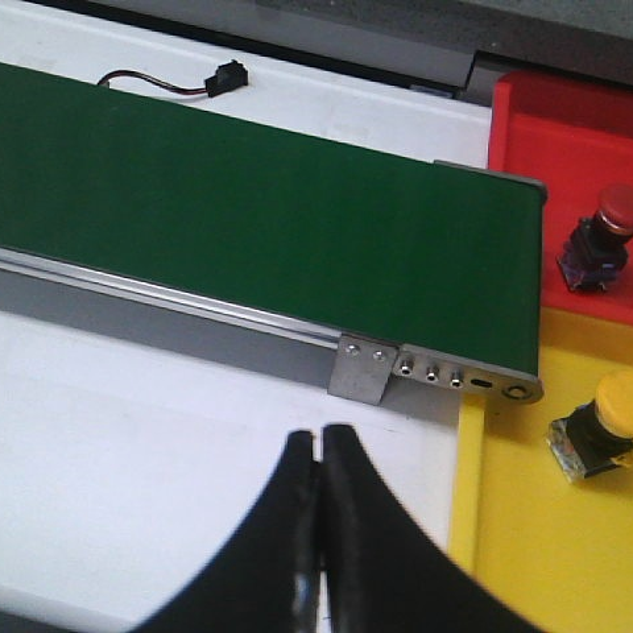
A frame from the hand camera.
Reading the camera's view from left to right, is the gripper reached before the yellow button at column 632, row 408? yes
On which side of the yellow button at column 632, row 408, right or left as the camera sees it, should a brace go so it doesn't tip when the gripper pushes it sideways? right
